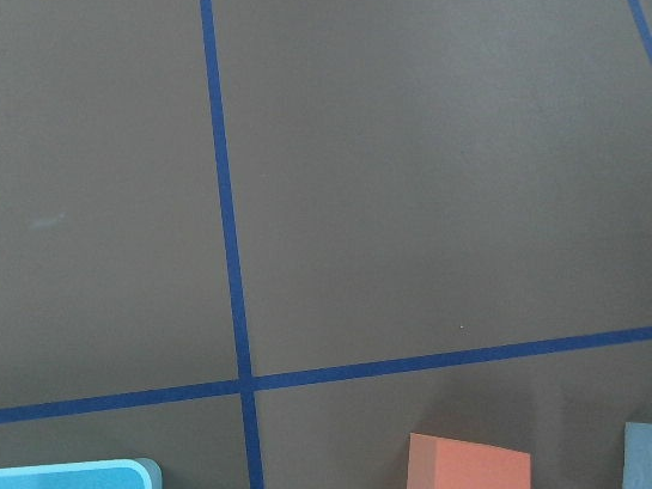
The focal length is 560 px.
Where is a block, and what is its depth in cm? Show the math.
Pixel: (458, 478)
Edge pixels: (408, 475), (530, 475)
Apparent size = 530 - 408 = 122 px
Physical size: about 7.9 cm
Depth = focal length * physical size / apparent size = 560 * 7.9 / 122 = 36.3 cm
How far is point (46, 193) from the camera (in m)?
0.443
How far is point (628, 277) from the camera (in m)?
0.446
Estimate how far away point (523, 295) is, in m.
0.438
